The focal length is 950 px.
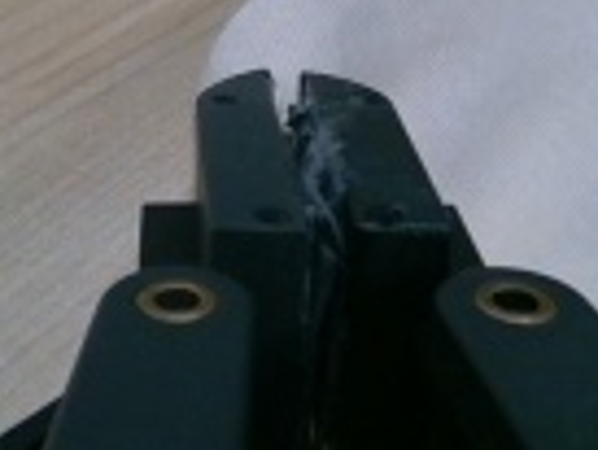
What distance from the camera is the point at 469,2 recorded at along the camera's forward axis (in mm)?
162

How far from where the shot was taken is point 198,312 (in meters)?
0.074

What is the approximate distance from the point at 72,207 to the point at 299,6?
0.050m

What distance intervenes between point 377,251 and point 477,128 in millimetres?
70

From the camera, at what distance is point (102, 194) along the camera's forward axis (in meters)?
0.150

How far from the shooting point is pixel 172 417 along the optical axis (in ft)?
0.206

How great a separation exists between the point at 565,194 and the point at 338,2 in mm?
47

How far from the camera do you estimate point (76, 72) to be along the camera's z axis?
0.527ft

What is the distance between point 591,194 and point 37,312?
8.3 cm

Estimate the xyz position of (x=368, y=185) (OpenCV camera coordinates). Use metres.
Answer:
(0.006, -0.004, 0.088)

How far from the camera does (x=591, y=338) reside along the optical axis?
7.3 centimetres

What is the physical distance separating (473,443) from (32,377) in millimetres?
80

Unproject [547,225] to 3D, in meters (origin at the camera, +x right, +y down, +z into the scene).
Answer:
(0.035, 0.000, 0.139)

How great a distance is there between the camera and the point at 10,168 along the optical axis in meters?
0.148

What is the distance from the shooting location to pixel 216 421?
0.206ft

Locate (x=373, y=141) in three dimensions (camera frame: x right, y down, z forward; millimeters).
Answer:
(7, -8, 96)

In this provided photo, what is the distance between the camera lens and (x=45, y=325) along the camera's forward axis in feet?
0.448
